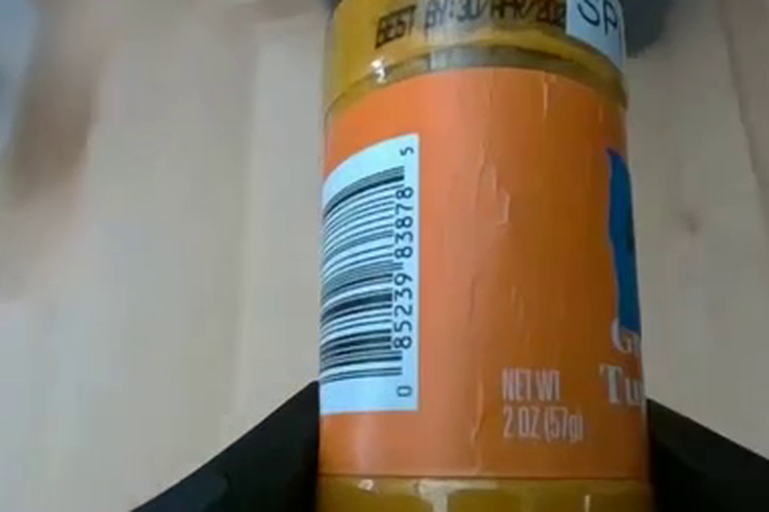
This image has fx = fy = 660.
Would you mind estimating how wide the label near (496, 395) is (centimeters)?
4.0 cm.
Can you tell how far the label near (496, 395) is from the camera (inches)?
2.8 in.
